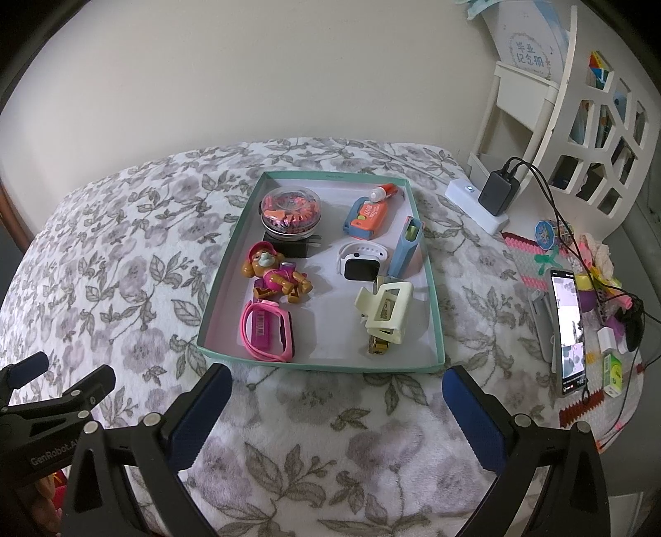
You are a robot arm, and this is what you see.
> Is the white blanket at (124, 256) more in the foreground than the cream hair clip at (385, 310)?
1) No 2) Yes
1)
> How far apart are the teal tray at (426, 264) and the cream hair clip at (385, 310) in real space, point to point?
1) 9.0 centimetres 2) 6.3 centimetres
1)
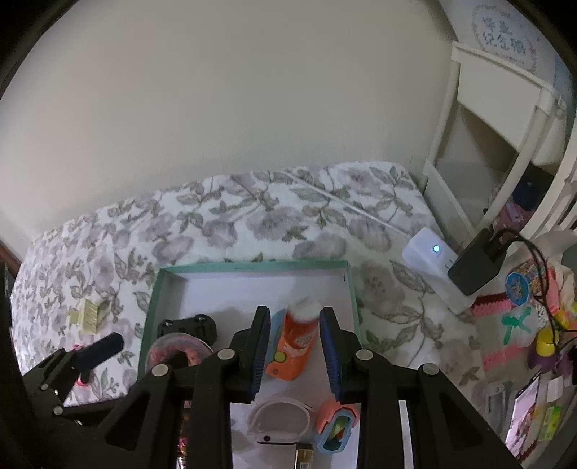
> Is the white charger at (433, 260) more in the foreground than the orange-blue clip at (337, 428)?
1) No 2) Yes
1)
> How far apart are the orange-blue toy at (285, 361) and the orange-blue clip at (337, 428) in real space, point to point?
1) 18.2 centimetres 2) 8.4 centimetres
2)
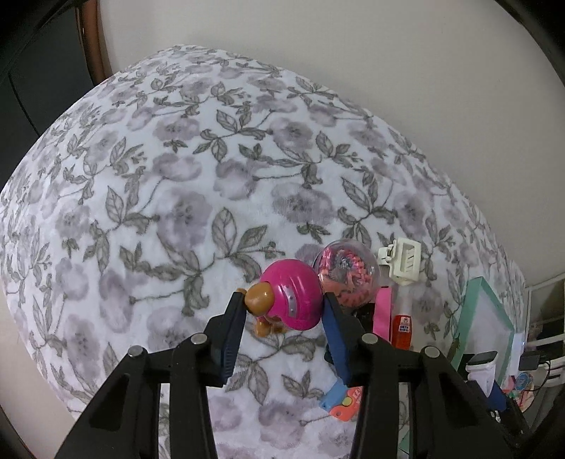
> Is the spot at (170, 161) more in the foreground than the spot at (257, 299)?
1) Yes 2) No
2)
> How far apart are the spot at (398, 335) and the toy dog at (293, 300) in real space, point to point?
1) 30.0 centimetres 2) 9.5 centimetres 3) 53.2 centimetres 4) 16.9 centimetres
4)
